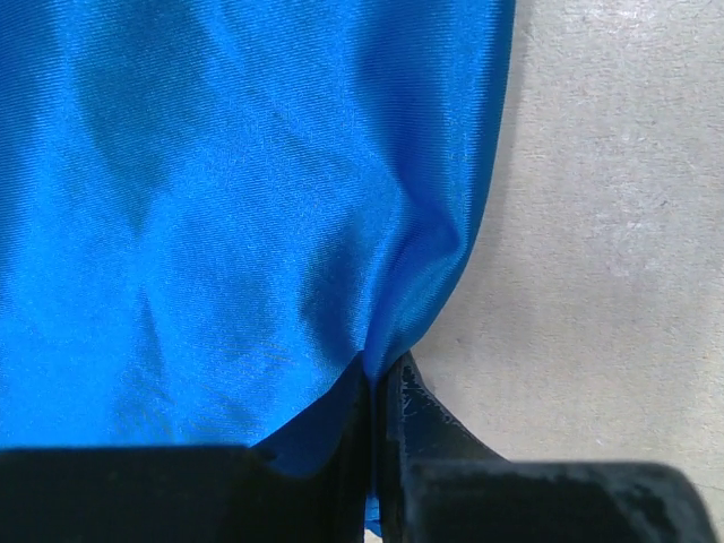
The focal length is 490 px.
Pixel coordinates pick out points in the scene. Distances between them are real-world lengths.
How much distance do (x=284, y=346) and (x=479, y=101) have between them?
8.9 cm

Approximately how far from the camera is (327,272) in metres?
0.140

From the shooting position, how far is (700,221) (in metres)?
0.123

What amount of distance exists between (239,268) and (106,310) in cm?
4.5

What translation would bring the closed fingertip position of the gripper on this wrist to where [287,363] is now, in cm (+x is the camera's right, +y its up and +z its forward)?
(-3.0, -0.2, 0.4)

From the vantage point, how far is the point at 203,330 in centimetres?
15.2

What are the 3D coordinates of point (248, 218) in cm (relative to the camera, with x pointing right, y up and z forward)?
(-3.1, 1.4, 13.7)

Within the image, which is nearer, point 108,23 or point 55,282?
point 108,23

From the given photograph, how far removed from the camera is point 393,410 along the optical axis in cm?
9.7

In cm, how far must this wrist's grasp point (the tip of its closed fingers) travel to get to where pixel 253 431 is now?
5.4

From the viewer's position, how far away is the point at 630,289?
0.438 feet

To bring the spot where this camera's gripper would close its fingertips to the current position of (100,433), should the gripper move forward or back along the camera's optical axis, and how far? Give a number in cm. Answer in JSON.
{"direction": "forward", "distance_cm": 2.7}

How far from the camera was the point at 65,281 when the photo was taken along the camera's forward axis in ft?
0.495

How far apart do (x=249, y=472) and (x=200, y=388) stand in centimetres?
13.3

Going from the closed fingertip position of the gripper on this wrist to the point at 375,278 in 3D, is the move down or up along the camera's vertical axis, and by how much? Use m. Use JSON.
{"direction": "up", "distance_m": 0.024}

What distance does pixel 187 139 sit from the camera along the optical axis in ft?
0.426

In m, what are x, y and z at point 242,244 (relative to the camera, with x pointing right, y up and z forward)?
(-0.033, 0.007, 0.140)

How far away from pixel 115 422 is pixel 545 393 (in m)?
0.144

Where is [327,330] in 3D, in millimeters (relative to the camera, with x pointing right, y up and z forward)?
(-10, -18, 147)

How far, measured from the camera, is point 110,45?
0.122 meters

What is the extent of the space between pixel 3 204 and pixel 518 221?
0.141 m

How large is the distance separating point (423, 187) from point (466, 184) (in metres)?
0.011

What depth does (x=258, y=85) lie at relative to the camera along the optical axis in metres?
0.123

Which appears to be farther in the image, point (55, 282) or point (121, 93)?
point (55, 282)

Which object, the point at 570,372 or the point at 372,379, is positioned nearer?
the point at 372,379
